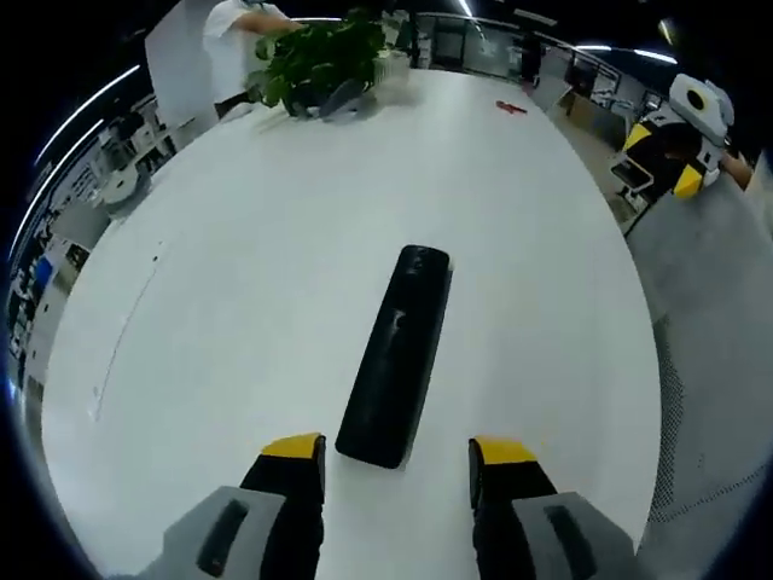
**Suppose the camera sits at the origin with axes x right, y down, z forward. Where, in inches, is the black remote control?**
[-0.1, 1.0, 6.0]

